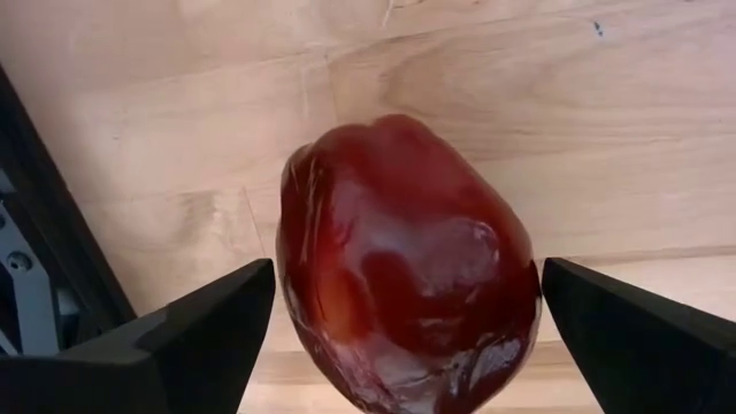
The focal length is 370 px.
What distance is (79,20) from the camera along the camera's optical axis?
0.129m

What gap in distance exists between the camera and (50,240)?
15.5 cm

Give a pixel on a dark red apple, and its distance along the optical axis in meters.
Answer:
(408, 265), 0.083 meters

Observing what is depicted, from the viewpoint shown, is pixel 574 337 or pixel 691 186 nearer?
pixel 574 337

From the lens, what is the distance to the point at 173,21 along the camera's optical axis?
126 mm

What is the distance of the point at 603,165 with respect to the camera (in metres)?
0.134

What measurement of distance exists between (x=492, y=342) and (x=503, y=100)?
0.263ft

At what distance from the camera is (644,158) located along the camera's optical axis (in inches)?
5.17

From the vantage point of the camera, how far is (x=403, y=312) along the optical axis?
0.084 m

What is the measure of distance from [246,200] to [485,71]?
0.341ft

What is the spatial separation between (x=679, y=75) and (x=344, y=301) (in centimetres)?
12.8

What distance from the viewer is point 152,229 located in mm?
166

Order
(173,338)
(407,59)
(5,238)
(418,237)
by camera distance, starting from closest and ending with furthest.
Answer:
1. (173,338)
2. (418,237)
3. (407,59)
4. (5,238)

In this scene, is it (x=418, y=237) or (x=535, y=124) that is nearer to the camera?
(x=418, y=237)

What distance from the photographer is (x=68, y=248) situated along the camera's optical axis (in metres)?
0.162

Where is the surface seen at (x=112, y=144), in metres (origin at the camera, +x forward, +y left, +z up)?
(0.149, 0.105, 0.027)

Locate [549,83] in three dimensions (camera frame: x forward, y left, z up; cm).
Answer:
(12.3, -5.9, 4.2)

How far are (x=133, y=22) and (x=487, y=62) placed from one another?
0.398 ft
